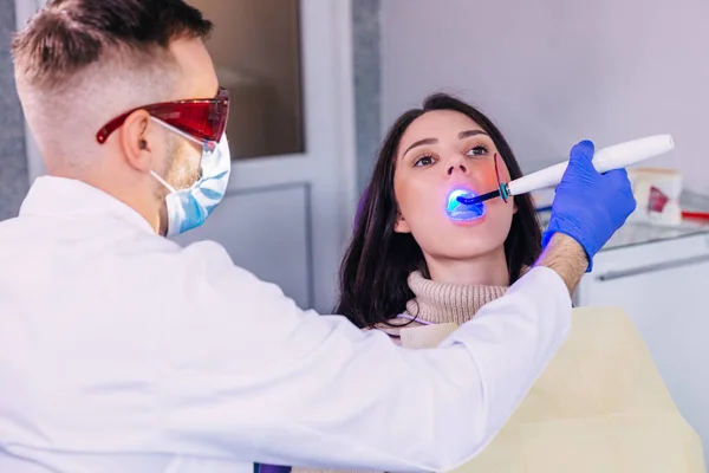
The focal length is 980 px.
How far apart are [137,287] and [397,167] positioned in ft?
2.41

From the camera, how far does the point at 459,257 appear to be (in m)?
1.52

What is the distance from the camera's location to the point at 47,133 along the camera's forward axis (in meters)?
1.08

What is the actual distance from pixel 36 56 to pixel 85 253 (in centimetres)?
24

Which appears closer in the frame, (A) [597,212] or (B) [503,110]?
(A) [597,212]

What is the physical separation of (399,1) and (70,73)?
2.17 metres

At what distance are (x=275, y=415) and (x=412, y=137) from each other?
2.44ft

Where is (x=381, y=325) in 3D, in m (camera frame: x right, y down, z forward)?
(0.04, 0.14, 1.55)

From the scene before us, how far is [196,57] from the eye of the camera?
114 cm

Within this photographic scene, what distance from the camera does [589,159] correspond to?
128cm

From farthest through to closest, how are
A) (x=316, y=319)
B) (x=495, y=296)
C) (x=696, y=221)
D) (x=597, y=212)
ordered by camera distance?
1. (x=696, y=221)
2. (x=495, y=296)
3. (x=597, y=212)
4. (x=316, y=319)

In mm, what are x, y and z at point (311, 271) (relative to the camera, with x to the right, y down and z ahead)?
(-140, 113, 3182)

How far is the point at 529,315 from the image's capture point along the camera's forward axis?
106 centimetres

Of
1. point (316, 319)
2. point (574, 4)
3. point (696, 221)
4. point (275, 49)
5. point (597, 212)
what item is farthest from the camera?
point (275, 49)

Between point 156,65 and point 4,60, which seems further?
point 4,60

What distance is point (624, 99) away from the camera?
7.83 ft

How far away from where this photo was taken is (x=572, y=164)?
1283mm

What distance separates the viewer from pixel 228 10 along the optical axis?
2.93 meters

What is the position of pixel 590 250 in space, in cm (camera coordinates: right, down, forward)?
(29, 2, 121)

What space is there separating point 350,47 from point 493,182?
1.66 metres

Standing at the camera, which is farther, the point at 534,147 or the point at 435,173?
the point at 534,147

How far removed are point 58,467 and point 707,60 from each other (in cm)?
174

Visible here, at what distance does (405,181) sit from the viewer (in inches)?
62.2
